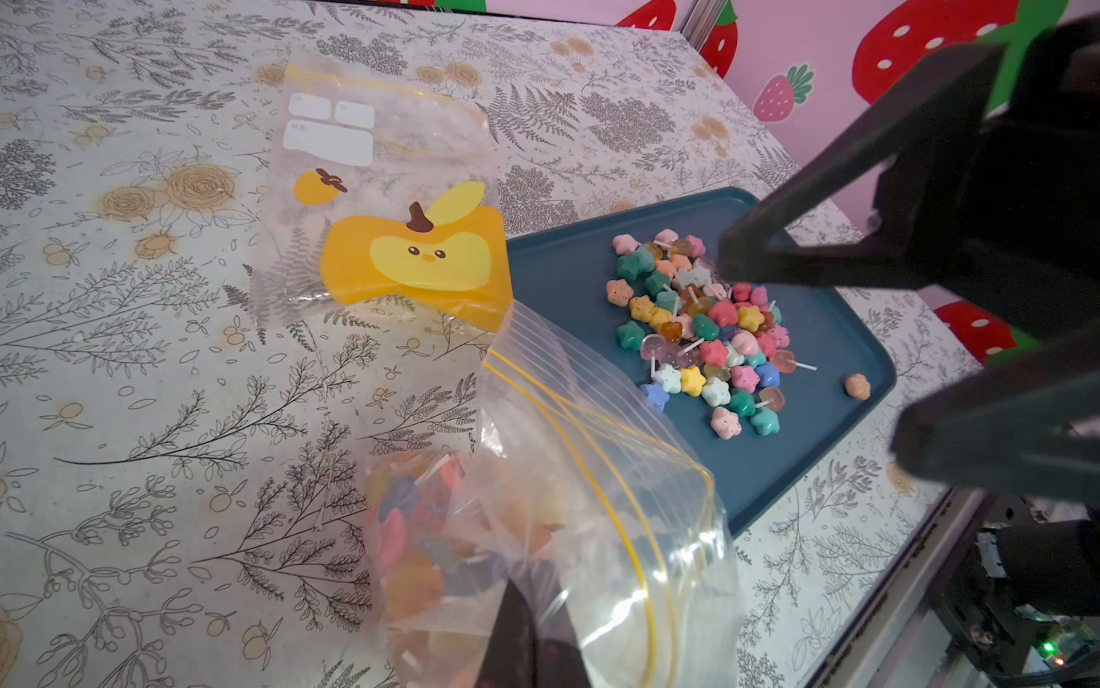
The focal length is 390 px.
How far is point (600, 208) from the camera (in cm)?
39.3
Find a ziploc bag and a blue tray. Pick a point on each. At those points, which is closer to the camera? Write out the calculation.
Ziploc bag: pixel (391, 239), depth ≈ 26.5 cm
Blue tray: pixel (754, 464), depth ≈ 30.1 cm
Comparison: 26.5 < 30.1
Closer: ziploc bag
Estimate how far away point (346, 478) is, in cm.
22.4
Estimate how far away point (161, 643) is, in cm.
17.4
